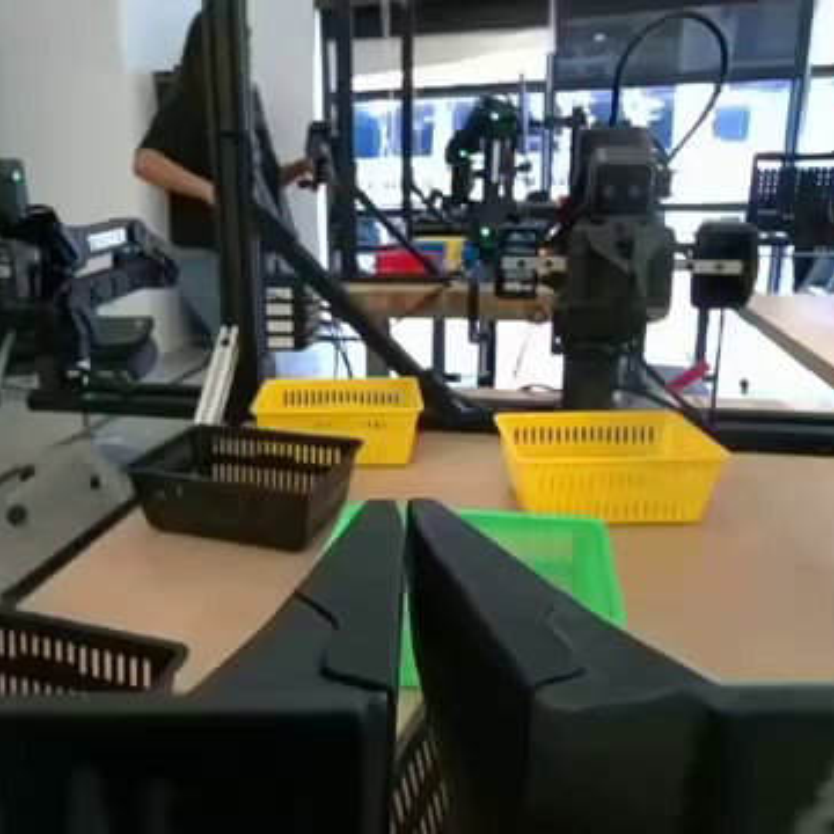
Does the green basket at (559, 543) come before or after the image centre in a left-to-right scan?
A. before
B. after
Answer: B
To set a sponge in the same half of the image as the part of the green basket at (559, 543), should the robot put it in the right or left half?
A. right
B. left
Answer: A
